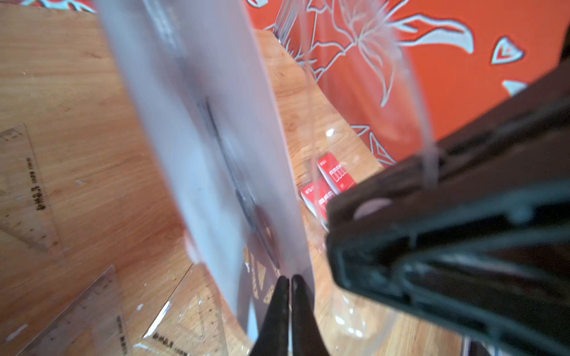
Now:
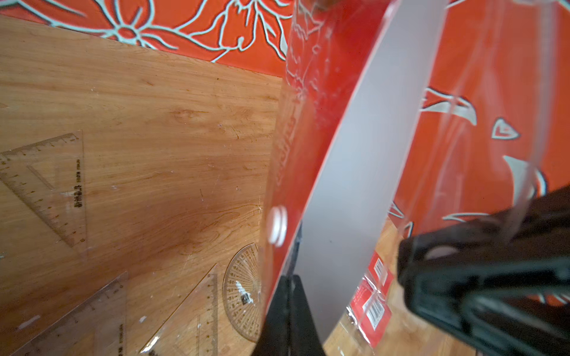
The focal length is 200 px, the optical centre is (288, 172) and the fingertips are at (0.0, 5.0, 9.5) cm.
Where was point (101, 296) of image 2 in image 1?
[90, 294]
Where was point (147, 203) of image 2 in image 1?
[121, 192]
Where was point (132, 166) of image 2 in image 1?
[95, 156]
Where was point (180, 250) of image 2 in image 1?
[167, 235]
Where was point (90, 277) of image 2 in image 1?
[74, 277]
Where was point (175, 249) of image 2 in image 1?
[162, 235]
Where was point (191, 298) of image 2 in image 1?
[188, 279]
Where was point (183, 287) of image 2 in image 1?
[177, 269]
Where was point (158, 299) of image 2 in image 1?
[152, 286]
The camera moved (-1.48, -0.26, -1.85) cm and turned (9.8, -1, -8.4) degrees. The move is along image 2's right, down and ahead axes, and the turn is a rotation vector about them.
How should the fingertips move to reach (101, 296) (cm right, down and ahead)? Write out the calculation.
Same point in image 1: (90, 294)
Lens distortion: small
With the camera's turn undone = (90, 294) rotated by (-9.8, 1, 8.4) degrees = (55, 309)
Parallax in x = 55 - 101 = -46 px
Pixels from centre = 55 - 288 = -233 px
Depth = (focal length * move right - pixels from centre * move ahead) / parallax = (200 * (-1.48) - (-233) * (-1.85)) / (-46) = (-296 - 431.05) / (-46) = -727.05 / (-46) = 15.8 cm
Right of the camera ≈ -14.8 cm
Down from the camera ≈ 9.3 cm
Offset = (right, down, depth) - fingertips = (-14.8, 9.3, 15.8) - (0.0, 5.0, 9.5) = (-14.8, 4.3, 6.3) cm
Would closing now pinch that exact spot? no
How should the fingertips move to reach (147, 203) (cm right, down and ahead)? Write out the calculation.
Same point in image 1: (121, 192)
Lens distortion: small
With the camera's turn undone = (121, 192) rotated by (-9.8, 1, 8.4) degrees = (120, 202)
Parallax in x = 120 - 147 = -27 px
Pixels from centre = 120 - 288 = -168 px
Depth = (focal length * move right - pixels from centre * move ahead) / parallax = (200 * (-1.48) - (-168) * (-1.85)) / (-27) = (-296 - 310.8) / (-27) = -606.8 / (-27) = 22.5 cm
Right of the camera ≈ -15.9 cm
Down from the camera ≈ 3.3 cm
Offset = (right, down, depth) - fingertips = (-15.9, 3.3, 22.5) - (0.0, 5.0, 9.5) = (-15.9, -1.7, 13.0) cm
Would closing now pinch that exact spot? no
